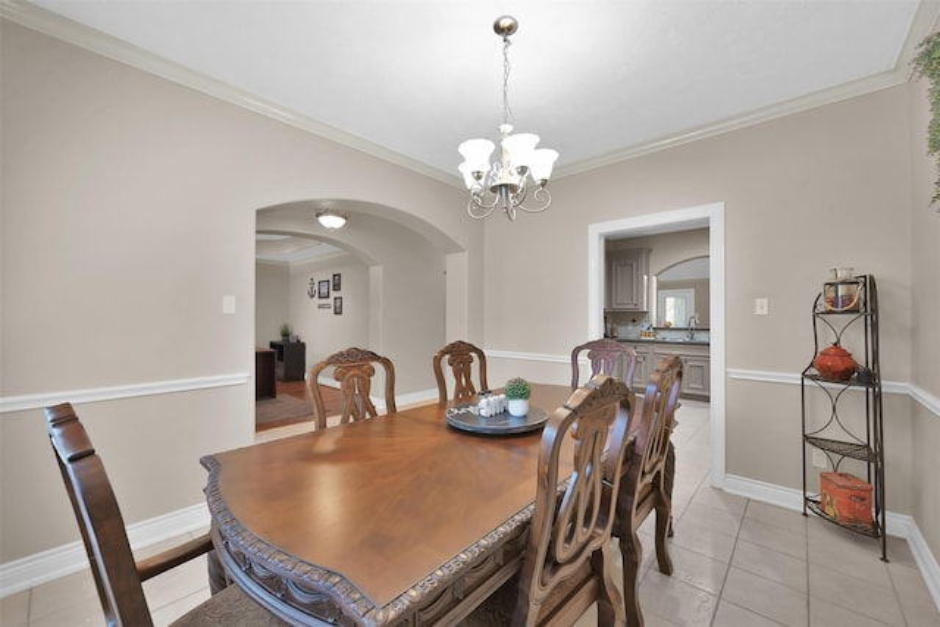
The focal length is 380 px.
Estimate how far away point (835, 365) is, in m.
2.168
